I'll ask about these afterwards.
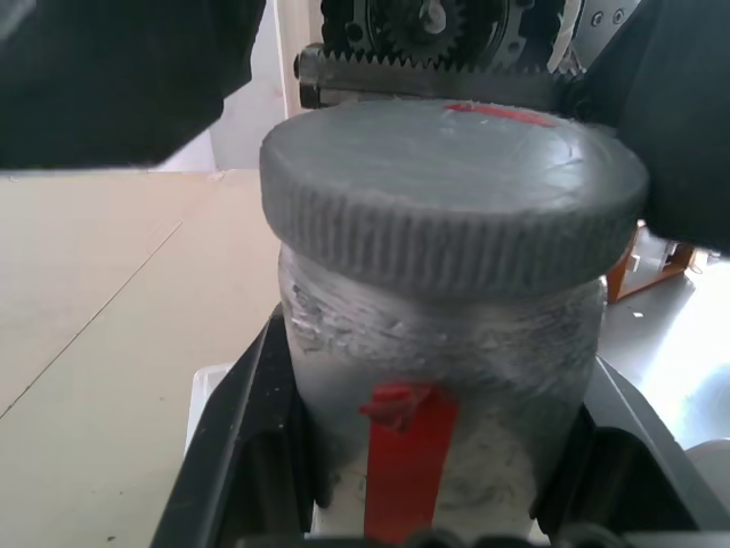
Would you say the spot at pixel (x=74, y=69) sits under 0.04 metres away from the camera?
No.
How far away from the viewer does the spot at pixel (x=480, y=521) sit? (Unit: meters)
0.066 metres.
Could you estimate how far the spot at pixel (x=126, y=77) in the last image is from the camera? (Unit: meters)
0.069 metres.
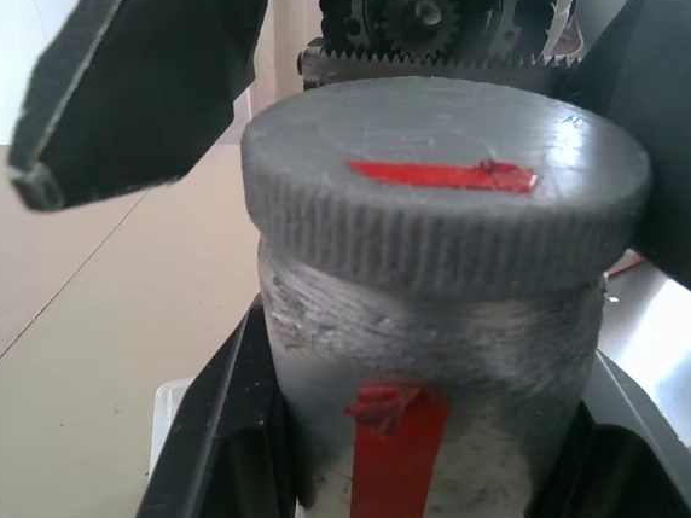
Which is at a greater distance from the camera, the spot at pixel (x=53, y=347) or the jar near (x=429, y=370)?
The spot at pixel (x=53, y=347).
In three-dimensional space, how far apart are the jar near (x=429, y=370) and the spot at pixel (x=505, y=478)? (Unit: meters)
0.021 metres.
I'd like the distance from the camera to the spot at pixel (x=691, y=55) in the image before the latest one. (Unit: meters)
0.055 metres.
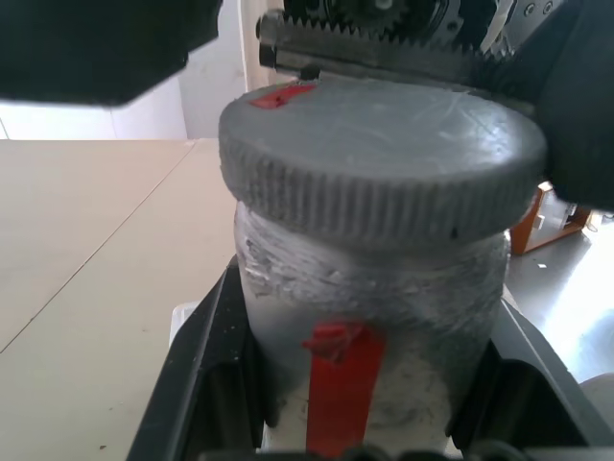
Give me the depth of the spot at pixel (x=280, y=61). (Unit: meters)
0.084 metres.
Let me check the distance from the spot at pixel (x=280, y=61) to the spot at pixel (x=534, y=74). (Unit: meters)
0.051 metres.
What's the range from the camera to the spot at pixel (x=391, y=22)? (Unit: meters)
0.077 metres.
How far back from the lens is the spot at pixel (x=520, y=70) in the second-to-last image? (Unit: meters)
0.094 metres.
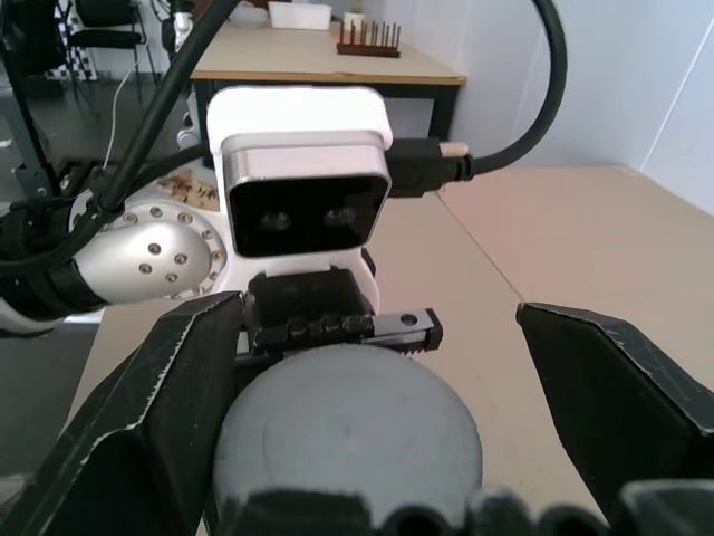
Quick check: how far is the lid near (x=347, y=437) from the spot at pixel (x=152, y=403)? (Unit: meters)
0.033 metres.
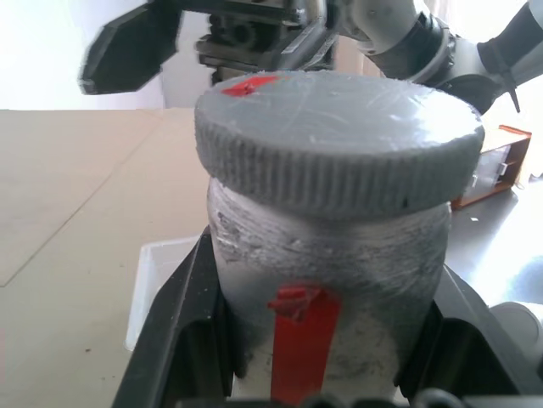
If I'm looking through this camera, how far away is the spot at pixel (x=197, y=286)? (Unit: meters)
0.065 metres.
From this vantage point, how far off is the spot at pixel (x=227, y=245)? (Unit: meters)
0.060 metres.
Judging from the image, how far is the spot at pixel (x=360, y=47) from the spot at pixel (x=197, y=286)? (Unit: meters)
0.272 metres.
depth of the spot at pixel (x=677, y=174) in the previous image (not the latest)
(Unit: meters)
0.708 metres.
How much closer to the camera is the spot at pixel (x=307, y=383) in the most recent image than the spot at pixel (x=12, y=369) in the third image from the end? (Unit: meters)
0.190 metres.
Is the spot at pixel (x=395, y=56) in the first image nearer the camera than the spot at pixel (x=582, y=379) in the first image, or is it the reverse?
The spot at pixel (x=582, y=379) in the first image.
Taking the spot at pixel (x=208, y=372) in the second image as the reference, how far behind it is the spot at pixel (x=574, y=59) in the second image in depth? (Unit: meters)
0.022 metres.
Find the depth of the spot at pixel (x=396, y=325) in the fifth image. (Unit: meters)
0.061 metres.
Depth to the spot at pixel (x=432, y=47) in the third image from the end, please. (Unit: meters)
0.074 metres.
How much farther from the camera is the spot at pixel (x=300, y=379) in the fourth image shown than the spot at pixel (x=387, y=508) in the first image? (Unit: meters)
0.021 metres.
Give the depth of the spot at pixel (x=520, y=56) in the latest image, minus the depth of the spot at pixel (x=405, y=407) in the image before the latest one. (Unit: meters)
0.204 metres.
